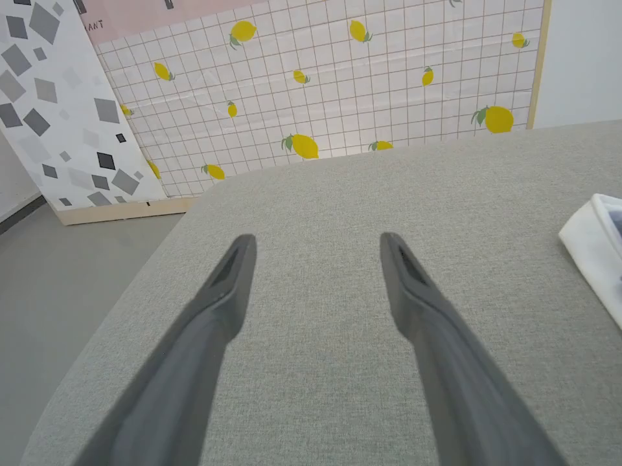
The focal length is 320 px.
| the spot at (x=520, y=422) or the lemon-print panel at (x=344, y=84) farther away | the lemon-print panel at (x=344, y=84) |
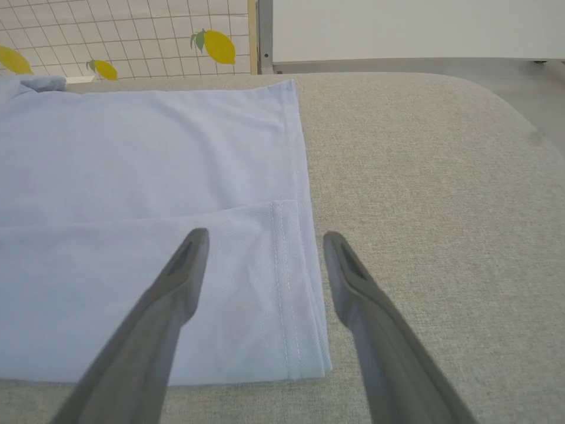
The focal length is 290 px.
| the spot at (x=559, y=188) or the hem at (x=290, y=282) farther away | the spot at (x=559, y=188) |
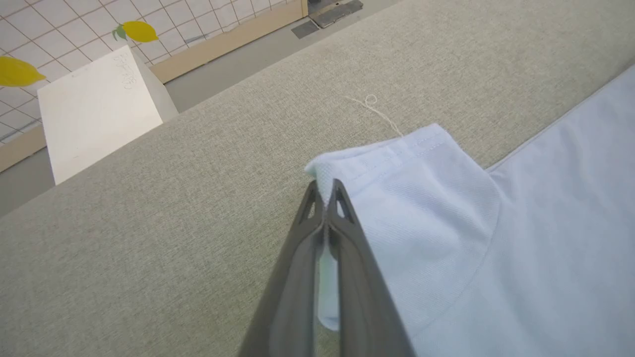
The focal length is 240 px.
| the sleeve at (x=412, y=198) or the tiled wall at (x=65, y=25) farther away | the tiled wall |
